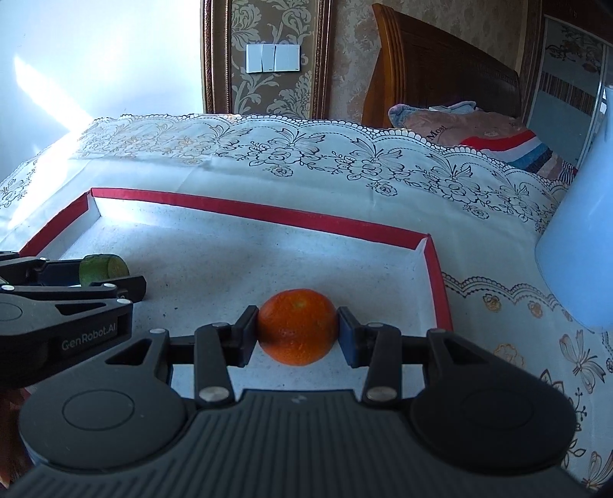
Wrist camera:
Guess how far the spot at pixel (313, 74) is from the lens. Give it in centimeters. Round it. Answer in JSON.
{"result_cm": 84}

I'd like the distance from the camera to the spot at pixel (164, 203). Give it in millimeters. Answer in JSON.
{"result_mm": 232}

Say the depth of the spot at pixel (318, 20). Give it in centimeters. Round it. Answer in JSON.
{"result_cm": 72}

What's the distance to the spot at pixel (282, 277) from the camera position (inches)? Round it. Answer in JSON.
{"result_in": 8}

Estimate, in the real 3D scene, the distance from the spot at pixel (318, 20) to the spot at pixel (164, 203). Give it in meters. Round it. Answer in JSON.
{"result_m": 0.86}

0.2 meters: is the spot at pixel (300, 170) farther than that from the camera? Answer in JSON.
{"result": true}

